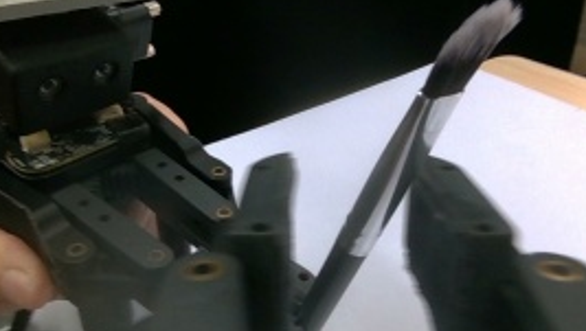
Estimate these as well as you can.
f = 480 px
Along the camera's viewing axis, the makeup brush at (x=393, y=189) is 7.1cm out.
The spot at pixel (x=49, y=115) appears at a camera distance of 16.0cm.
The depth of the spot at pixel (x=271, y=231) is 8.0cm.
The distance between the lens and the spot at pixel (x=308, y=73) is 95.1cm.
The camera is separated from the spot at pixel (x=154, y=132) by 18.6cm.
